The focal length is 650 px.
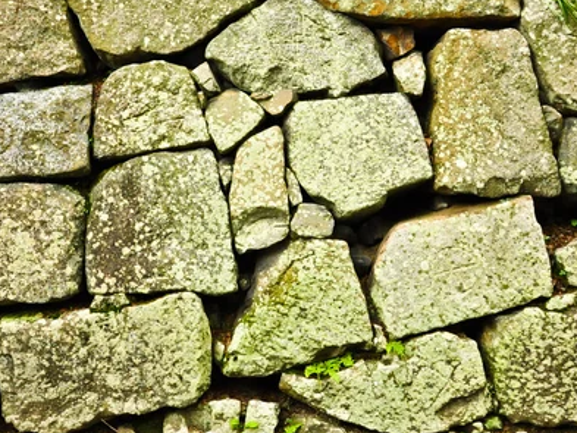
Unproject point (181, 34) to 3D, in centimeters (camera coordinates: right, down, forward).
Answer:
(-71, -121, 423)

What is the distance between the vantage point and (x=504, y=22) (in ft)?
14.5

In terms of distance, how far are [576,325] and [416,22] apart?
7.13 feet

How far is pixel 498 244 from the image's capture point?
13.7 feet

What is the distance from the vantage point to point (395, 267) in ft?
13.6

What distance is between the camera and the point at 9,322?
4.08 m

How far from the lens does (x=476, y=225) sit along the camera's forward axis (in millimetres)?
4180

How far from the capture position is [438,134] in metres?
4.26

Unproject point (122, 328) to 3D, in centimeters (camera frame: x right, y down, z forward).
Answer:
(-106, 71, 408)

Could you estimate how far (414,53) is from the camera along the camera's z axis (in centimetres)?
437

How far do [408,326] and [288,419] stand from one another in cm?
96

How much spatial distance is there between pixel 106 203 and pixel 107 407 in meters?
1.31

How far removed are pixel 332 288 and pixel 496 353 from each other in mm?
1100

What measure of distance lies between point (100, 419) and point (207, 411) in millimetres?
692

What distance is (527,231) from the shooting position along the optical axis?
4.18m

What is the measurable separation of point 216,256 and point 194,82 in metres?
1.17

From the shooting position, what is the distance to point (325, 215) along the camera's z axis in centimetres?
418

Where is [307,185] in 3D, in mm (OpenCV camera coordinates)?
(120, -199, 4181)
